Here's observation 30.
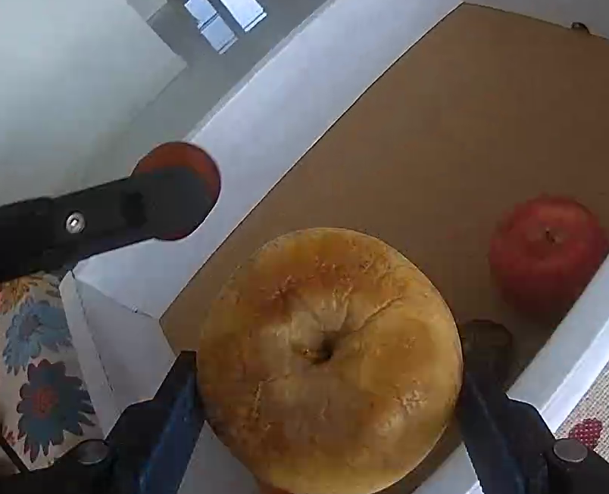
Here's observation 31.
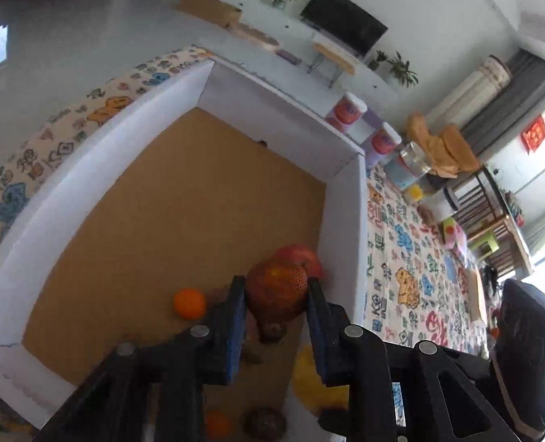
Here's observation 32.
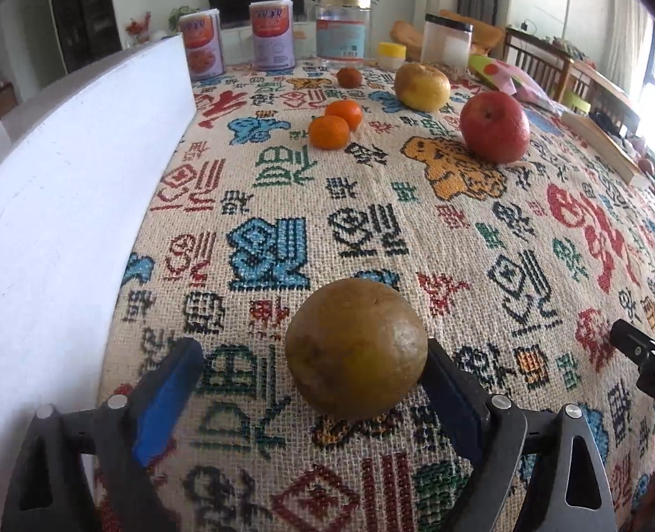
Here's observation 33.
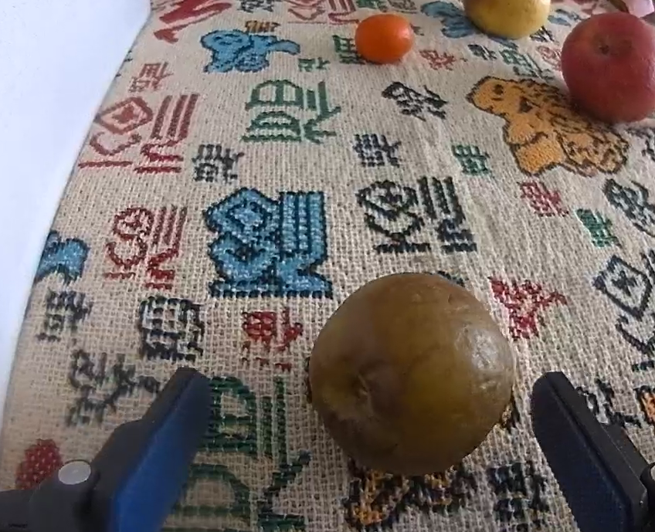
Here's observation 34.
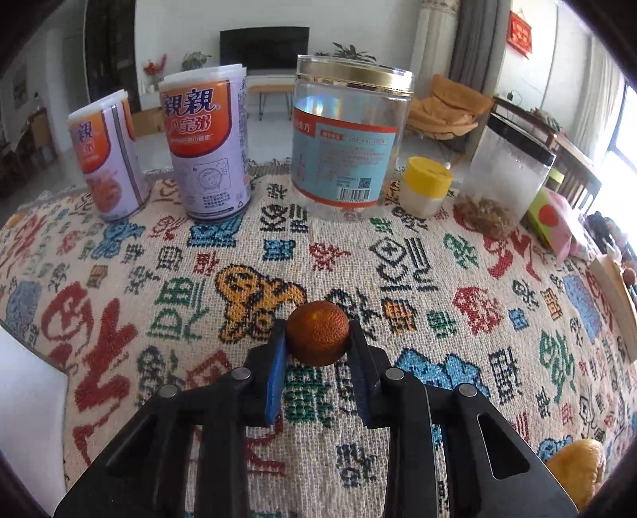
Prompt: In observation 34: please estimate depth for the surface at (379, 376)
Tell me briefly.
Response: About 7.8 centimetres.

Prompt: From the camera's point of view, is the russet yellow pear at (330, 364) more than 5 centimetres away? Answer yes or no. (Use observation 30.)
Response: yes

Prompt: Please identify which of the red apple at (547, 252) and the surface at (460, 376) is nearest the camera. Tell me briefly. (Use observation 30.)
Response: The surface at (460, 376), I think.

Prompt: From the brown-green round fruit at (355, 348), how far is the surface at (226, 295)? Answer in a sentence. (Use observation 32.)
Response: I get 8.0 centimetres.

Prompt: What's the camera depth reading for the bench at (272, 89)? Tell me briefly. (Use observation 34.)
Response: Roughly 179.7 centimetres from the viewpoint.

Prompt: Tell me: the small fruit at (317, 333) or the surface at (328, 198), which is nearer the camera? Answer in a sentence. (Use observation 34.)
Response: That would be the small fruit at (317, 333).

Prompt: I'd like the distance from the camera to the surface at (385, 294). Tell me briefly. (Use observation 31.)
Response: 41.4 centimetres.

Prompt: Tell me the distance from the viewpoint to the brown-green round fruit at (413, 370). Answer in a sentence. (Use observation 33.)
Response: The camera is 9.4 centimetres from the brown-green round fruit at (413, 370).

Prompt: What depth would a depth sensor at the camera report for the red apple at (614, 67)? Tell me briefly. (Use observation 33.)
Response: Looks like 20.6 centimetres.

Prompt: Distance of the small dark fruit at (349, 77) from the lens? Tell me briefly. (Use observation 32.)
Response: About 30.3 centimetres from the camera.

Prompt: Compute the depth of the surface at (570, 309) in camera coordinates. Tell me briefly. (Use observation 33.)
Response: Maybe 15.5 centimetres.

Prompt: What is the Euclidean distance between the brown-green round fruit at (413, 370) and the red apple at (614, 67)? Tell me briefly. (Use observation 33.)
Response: About 21.8 centimetres, straight-line.

